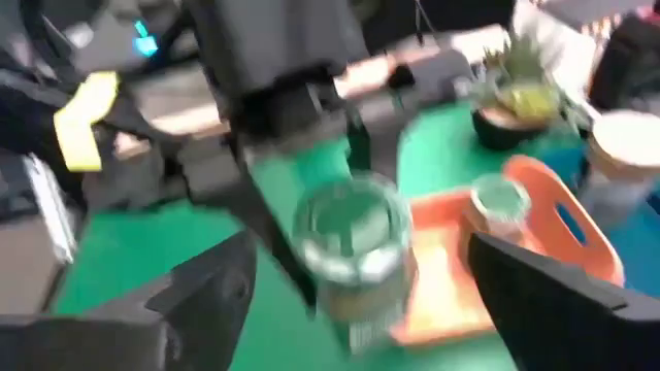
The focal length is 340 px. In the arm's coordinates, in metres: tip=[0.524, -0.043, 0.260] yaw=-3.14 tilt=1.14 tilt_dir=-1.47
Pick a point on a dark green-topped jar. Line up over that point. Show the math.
Dark green-topped jar: at (354, 226)
Spot straight below the gripper: (373, 267)
Error right in the image ≈ -0.006 m
Error up in the image ≈ 0.015 m
Image right, in the arm's axes = (cos(yaw), sin(yaw)) = (cos(-3.14), sin(-3.14)) = (-1.000, -0.002)
Image up, in the arm's axes = (-sin(yaw), cos(yaw)) = (0.002, -1.000)
Move = error right × image right + error up × image up = -0.006 × (-1.000, -0.002) + 0.015 × (0.002, -1.000) = (0.006, -0.015) m
New position = tip + move = (0.524, -0.043) + (0.006, -0.015) = (0.530, -0.058) m
Length of the move = √(0.006² + (-0.015)²) = 0.016 m
Lined up before moving (within 0.02 m)? 0.016 < 0.02, so yes
